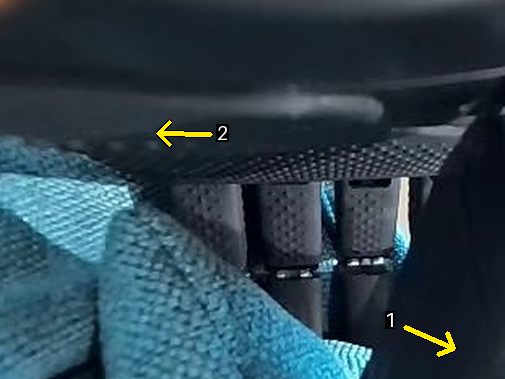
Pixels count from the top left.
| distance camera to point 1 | 5.9 centimeters |
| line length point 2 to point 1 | 4.9 centimeters |
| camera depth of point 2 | 7.2 centimeters |
